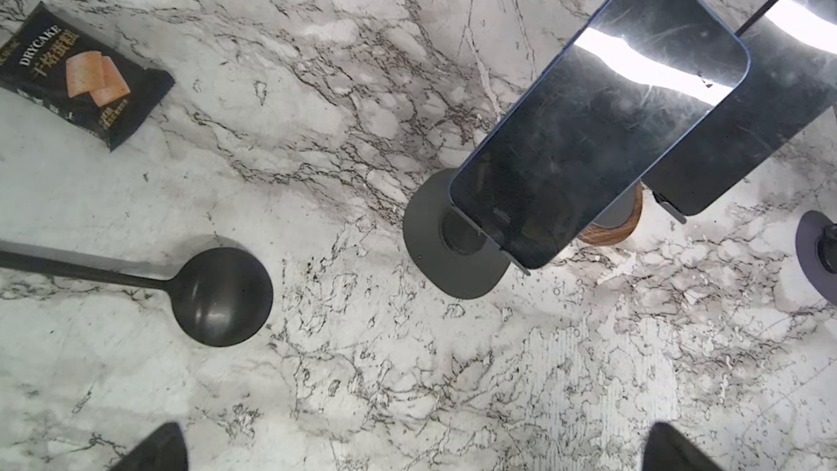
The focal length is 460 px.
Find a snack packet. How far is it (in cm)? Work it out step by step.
Position in the image: (51, 62)
Endpoints: (53, 111), (93, 38)
Apparent size = sqrt((93 - 53)**2 + (111 - 38)**2) = 83 px
Real size ~ 4.2 cm
Depth = focal length * real size / apparent size = 460 * 4.2 / 83 = 23.3 cm
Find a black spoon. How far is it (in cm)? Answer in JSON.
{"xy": [221, 288], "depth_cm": 23.8}
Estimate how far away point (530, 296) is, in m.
0.32
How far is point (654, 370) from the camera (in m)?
0.34
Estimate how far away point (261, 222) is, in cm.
27.1
